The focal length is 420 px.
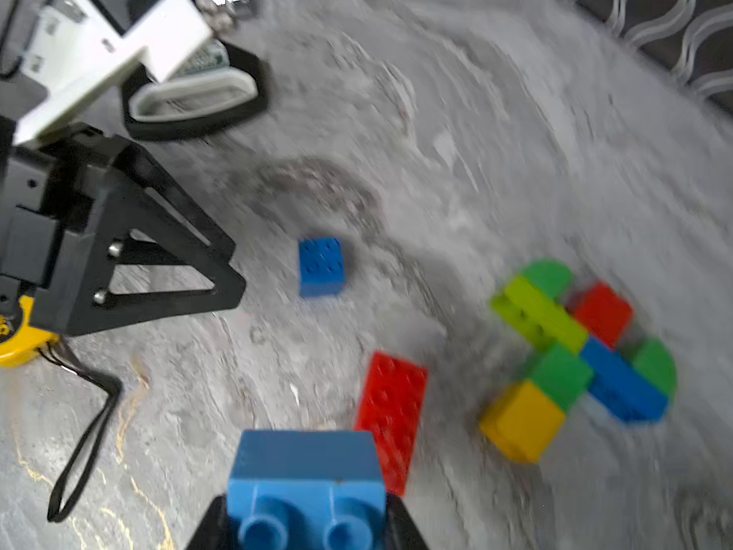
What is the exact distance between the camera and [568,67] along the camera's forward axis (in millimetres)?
458

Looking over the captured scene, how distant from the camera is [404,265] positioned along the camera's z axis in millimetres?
359

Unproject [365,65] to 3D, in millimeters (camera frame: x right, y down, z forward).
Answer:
(-4, -191, 420)

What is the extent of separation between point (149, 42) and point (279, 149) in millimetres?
215

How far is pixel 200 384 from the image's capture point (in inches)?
11.80

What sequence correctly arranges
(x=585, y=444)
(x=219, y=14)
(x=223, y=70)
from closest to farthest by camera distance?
(x=585, y=444) → (x=223, y=70) → (x=219, y=14)

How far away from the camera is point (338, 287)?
12.39 inches

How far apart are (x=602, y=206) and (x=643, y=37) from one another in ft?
0.705

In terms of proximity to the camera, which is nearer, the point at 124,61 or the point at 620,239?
the point at 124,61

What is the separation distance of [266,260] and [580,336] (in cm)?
24.1

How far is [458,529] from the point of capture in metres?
0.302

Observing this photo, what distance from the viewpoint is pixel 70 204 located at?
157 mm

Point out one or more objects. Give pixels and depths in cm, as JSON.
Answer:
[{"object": "red oblong brick", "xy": [393, 418], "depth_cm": 22.3}, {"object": "blue brick", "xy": [305, 540], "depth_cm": 8.2}]

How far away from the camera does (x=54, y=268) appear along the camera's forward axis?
149mm

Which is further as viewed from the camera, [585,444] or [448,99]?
[448,99]

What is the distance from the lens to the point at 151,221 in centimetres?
16.4

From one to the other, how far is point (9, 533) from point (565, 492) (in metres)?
0.387

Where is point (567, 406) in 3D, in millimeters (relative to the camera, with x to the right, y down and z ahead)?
(134, 84, 310)
